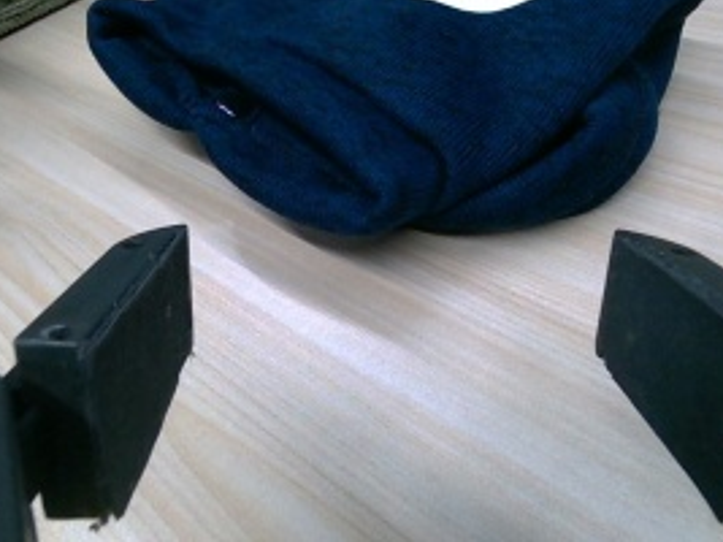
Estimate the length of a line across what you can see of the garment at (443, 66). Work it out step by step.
Actual size ≈ 21.2 cm
Endpoints: (101, 66), (672, 66)
Size in pixels = 672 - 101 = 571 px
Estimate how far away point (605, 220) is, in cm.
18.3
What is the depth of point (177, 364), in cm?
9.2
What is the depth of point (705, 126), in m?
0.21
